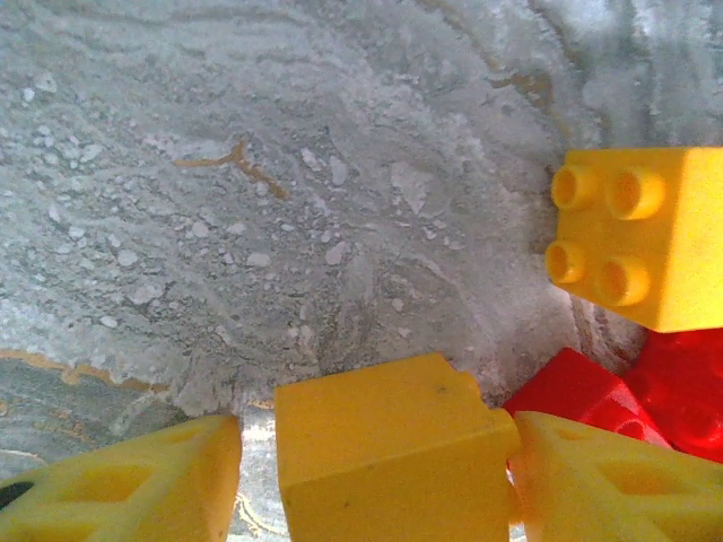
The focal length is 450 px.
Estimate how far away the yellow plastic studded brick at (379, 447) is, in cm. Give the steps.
True span ≈ 4.1 cm
Opposite edges: (277, 447), (517, 447)
Apparent span = 517 - 277 = 240 px
Distance = focal length * true span / apparent span = 450 * 4.1 / 240 = 7.7 cm
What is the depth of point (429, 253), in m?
0.098
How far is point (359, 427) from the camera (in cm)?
8.0
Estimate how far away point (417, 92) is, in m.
0.089
